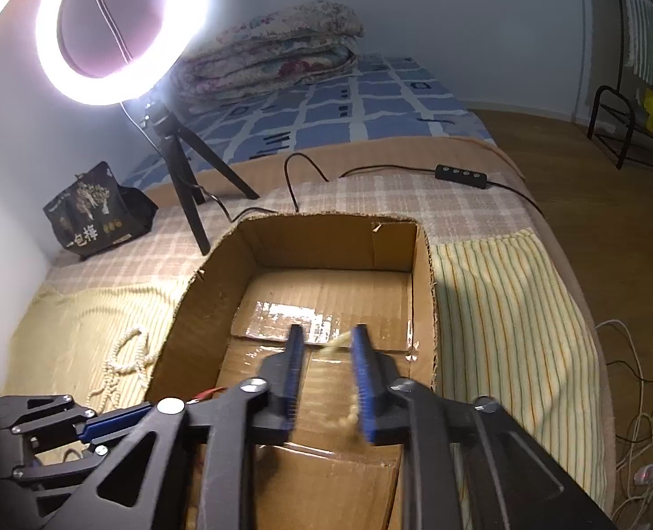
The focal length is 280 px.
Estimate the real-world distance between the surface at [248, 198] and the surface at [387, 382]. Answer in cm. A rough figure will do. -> 36 cm.
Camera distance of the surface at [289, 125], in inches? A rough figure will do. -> 23 in.
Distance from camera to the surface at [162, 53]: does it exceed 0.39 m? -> No.
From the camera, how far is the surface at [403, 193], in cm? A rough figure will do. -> 32 cm.
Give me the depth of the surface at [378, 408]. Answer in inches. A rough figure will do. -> 3 in.
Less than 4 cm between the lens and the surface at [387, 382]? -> No.
